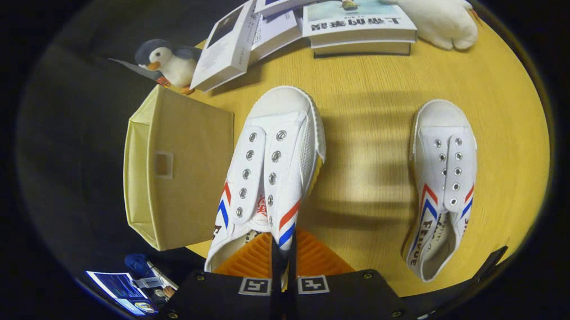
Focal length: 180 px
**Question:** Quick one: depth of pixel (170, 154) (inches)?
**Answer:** around 8.9 in

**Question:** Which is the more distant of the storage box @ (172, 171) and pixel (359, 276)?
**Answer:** the storage box @ (172, 171)

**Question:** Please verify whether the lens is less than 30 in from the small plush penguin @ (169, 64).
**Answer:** yep

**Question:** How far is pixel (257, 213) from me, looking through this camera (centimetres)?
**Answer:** around 14.3 cm

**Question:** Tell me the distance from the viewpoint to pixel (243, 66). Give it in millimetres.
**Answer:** around 279 mm

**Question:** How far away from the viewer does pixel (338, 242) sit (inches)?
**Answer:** around 9.6 in

